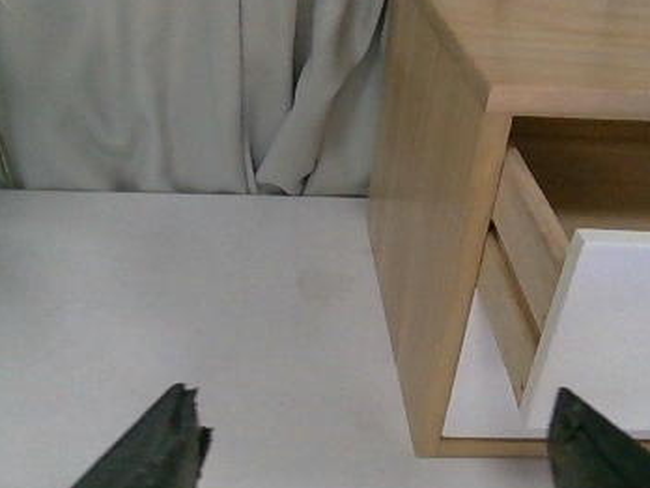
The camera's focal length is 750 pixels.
Depth-wise, which is further back, pixel (559,264) or pixel (167,180)? Answer: pixel (167,180)
How far is pixel (430,457) from me, looking through this camera, in cm? Answer: 40.1
Assess if pixel (157,10) is at a larger distance from the camera than pixel (53,337). Yes or no? Answer: yes
Now find how far pixel (559,264) is from pixel (430,457). Give it in cm. Answer: 19.0
how far between pixel (157,10) and pixel (167,180)
Give it in cm. Answer: 14.4
From the camera, how far is pixel (284,296), in cm? Answer: 52.3
Guess how far pixel (350,42) is from the lens. Give it in cm. Answer: 53.8
